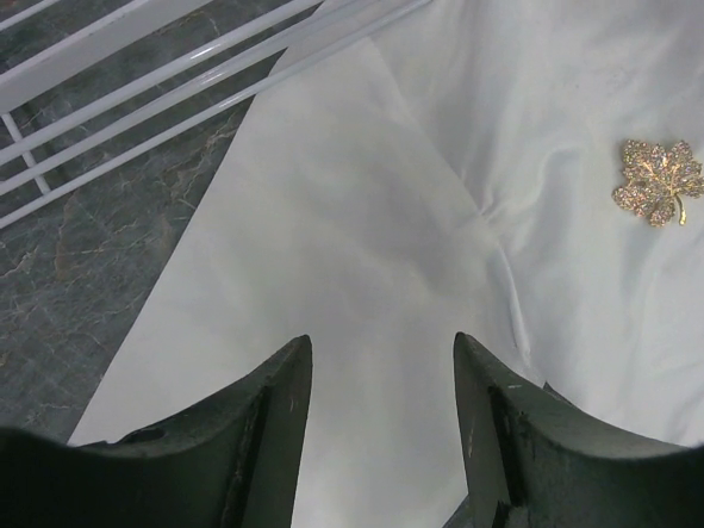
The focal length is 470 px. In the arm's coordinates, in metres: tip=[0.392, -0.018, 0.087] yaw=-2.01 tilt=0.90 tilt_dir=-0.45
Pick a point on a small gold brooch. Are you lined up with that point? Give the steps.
Small gold brooch: at (660, 175)
Where the gripper would land if it went straight down: (384, 329)
Gap right in the picture ~ 0.133 m
Gap up in the picture ~ 0.072 m
Picture right, in the arm's axes = (cos(yaw), sin(yaw)) = (cos(-2.01), sin(-2.01)) = (-0.425, -0.905)
Picture up, in the arm's axes = (-sin(yaw), cos(yaw)) = (0.905, -0.425)
Move = gap right * picture right + gap up * picture up = 0.133 * (-0.425, -0.905) + 0.072 * (0.905, -0.425) = (0.009, -0.151) m
Target = tip + move = (0.392, -0.018) + (0.009, -0.151) = (0.401, -0.169) m
Length of the move = sqrt(0.009**2 + (-0.151)**2) = 0.151 m
Lined up (within 0.02 m)? 0.151 >= 0.02, so no
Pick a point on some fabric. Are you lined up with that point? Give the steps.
Fabric: at (411, 196)
Where the gripper would land if it went straight down: (384, 329)
Gap right in the picture ~ 0.013 m
Gap up in the picture ~ 0.064 m
Picture right, in the arm's axes = (cos(yaw), sin(yaw)) = (cos(-2.01), sin(-2.01)) = (-0.425, -0.905)
Picture up, in the arm's axes = (-sin(yaw), cos(yaw)) = (0.905, -0.425)
Move = gap right * picture right + gap up * picture up = 0.013 * (-0.425, -0.905) + 0.064 * (0.905, -0.425) = (0.052, -0.039) m
Target = tip + move = (0.392, -0.018) + (0.052, -0.039) = (0.444, -0.057) m
Length of the move = sqrt(0.052**2 + (-0.039)**2) = 0.065 m
Lined up (within 0.02 m)? 0.065 >= 0.02, so no
